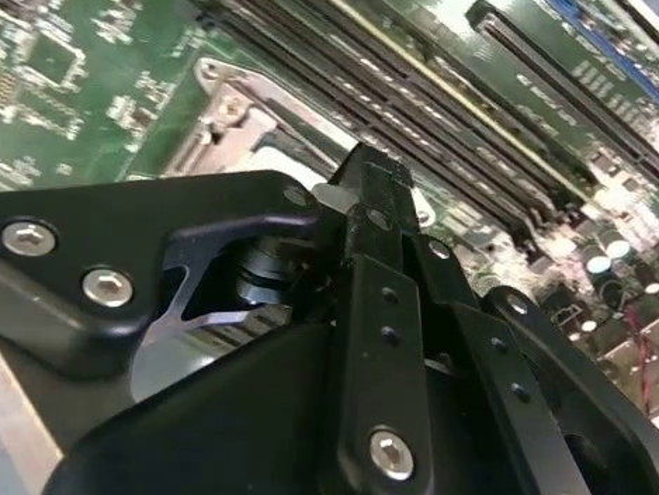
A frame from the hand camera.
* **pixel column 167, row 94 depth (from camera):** 19.2 cm.
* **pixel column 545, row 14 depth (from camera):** 17.0 cm.
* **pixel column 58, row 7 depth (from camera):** 17.6 cm.
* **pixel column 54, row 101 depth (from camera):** 19.5 cm.
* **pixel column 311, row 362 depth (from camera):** 8.5 cm.
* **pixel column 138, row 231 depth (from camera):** 8.6 cm.
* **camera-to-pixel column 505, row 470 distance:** 7.4 cm.
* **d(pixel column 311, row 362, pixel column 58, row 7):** 15.7 cm.
